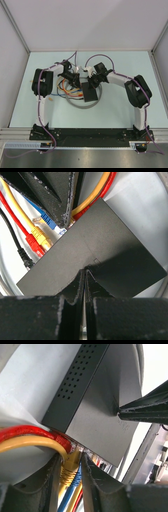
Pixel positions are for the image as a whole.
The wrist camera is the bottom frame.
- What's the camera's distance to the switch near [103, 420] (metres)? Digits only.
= 0.145
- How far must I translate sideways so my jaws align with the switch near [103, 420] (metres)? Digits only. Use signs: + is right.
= 0.031
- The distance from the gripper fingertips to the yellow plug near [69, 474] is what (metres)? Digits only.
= 0.018
